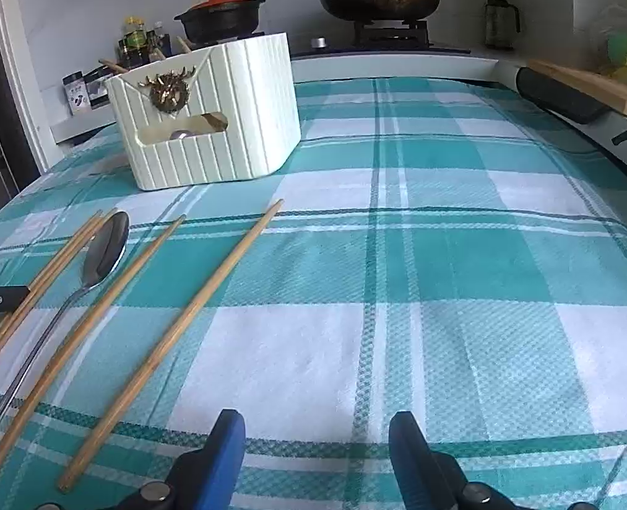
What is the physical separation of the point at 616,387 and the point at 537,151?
296mm

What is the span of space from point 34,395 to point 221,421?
0.428 feet

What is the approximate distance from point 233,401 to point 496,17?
1270 millimetres

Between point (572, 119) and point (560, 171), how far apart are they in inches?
6.61

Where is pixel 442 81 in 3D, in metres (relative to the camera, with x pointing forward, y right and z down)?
(0.634, 0.237, -0.333)

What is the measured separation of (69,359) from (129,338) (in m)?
0.040

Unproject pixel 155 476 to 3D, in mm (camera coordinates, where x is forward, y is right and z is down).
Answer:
(119, -62, 83)

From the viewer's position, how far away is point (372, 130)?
0.420 metres

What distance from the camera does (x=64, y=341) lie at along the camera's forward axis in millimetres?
189

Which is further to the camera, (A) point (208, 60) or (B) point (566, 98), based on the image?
(B) point (566, 98)

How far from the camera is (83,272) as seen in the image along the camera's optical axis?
253mm

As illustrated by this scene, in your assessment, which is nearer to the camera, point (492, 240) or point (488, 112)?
point (492, 240)

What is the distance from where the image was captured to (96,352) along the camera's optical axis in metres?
0.179

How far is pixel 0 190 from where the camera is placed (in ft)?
2.631

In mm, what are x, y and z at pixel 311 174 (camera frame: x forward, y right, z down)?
(328, -2, -71)

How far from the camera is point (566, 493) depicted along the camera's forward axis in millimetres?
91

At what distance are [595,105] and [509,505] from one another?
45.7 cm

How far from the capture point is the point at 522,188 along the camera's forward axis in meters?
0.275

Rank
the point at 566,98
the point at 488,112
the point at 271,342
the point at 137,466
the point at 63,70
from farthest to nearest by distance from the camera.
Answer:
the point at 63,70 > the point at 488,112 > the point at 566,98 > the point at 271,342 > the point at 137,466

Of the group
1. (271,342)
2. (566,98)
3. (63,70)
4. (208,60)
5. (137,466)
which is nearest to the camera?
(137,466)

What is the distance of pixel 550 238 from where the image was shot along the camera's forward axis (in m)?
0.215

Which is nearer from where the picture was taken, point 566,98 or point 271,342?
point 271,342

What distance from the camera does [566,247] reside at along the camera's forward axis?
20.5 centimetres
